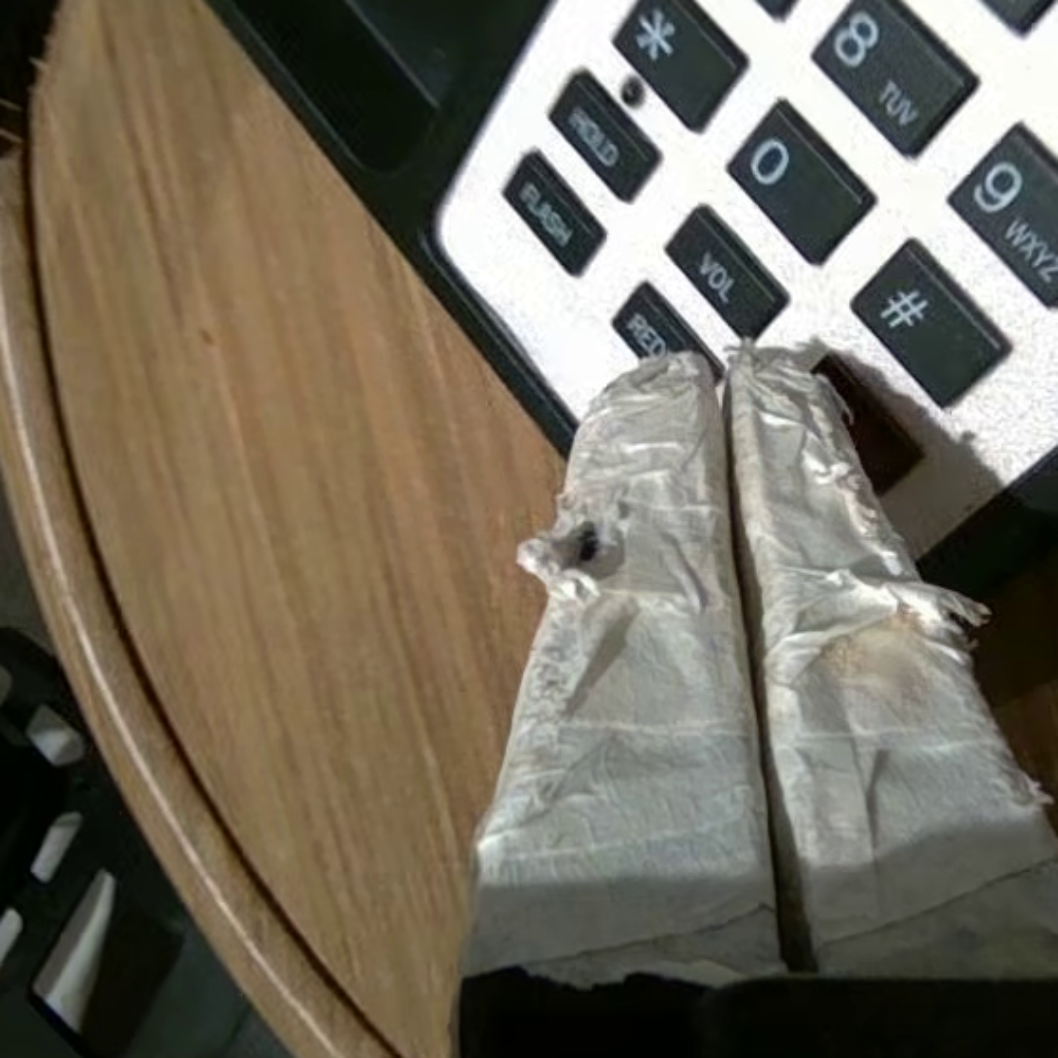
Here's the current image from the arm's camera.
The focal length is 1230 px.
Range to the keys?

Judging by eye, the keys are 11.5 centimeters from the camera.

The keys, length end to end?

Measured end to end, the keys are approximately 1.5 centimeters.

